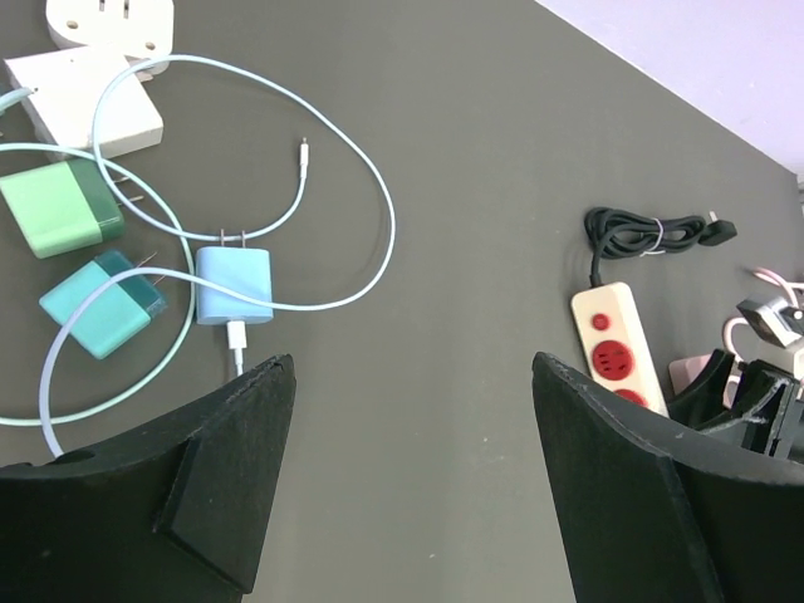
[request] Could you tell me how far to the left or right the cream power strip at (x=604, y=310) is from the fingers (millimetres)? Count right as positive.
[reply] 175
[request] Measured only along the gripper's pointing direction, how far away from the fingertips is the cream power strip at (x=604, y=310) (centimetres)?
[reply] 20.0
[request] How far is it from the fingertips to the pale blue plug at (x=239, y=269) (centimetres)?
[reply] 17.9
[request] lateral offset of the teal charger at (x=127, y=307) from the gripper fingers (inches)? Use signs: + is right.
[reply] -5.9
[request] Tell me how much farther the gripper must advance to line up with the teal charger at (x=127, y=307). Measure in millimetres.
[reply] 79
